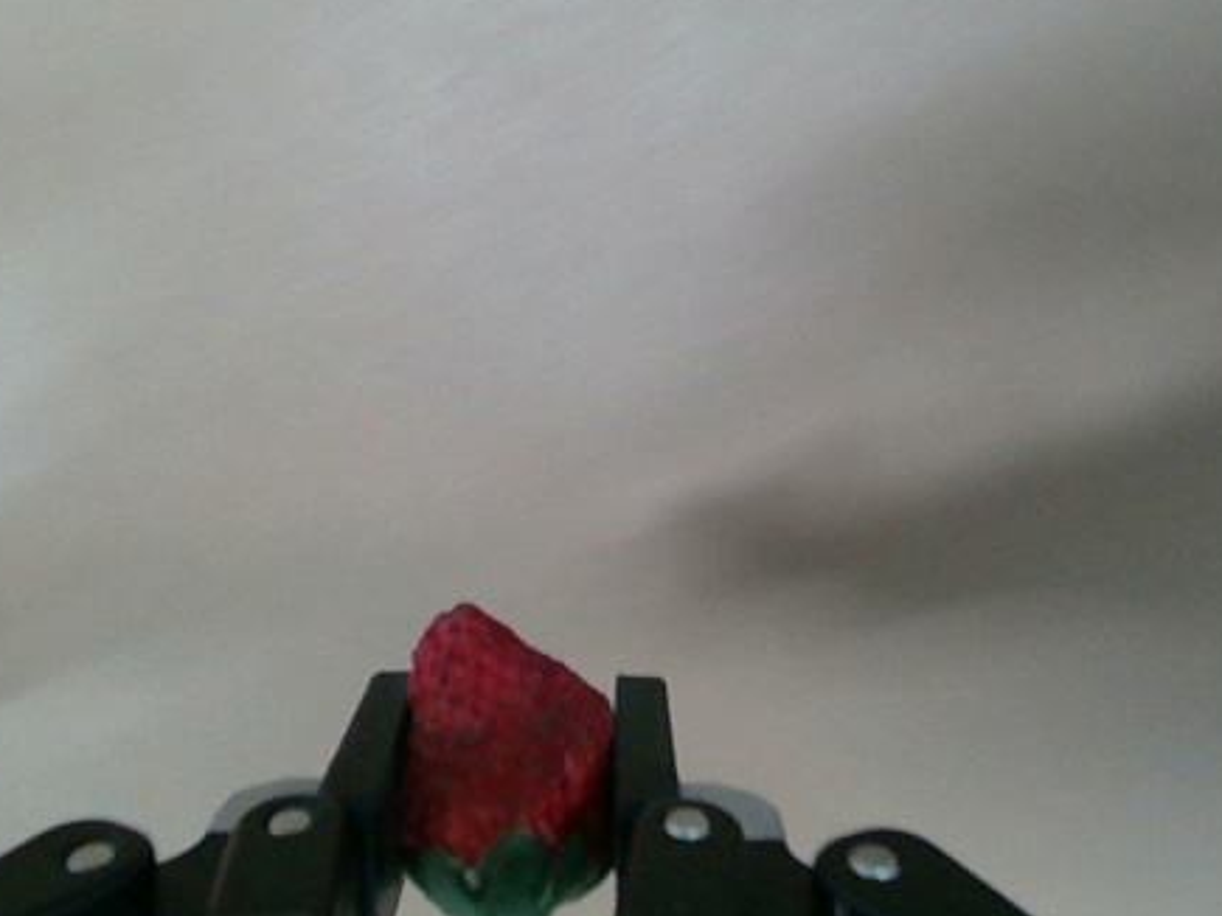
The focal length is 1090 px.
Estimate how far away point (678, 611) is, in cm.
23.5
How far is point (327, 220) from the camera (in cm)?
23.8
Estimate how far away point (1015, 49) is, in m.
0.191
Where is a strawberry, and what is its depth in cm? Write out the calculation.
Location: (509, 746)
Edge pixels: (406, 764), (608, 773)
Size in the image = √((608 - 406)² + (773 - 764)²) = 202 px
Real size ≈ 2.5 cm
Depth = focal length × real size / size in the image = 1090 × 2.5 / 202 = 13.5 cm
